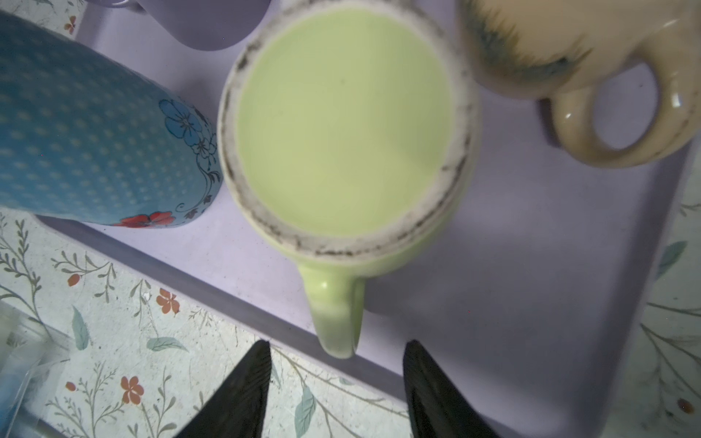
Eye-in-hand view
[request] Would the beige mug @ (569, 57) get closer to the centre if the camera's view shifted left?
[reply] No.
[request] To slide the blue mug @ (95, 125) horizontally in the image until it touches the beige mug @ (569, 57), which way does the blue mug @ (95, 125) move, left or right?
[reply] Right.
[request] Tearing strips off a print of this image starting at its bottom, which of the beige mug @ (569, 57) or the blue mug @ (95, 125) is torn away first?
[reply] The blue mug.
[request] If this picture were rotated 90 degrees counterclockwise, which of the blue mug @ (95, 125) or the beige mug @ (569, 57) would be further left?
[reply] The beige mug.
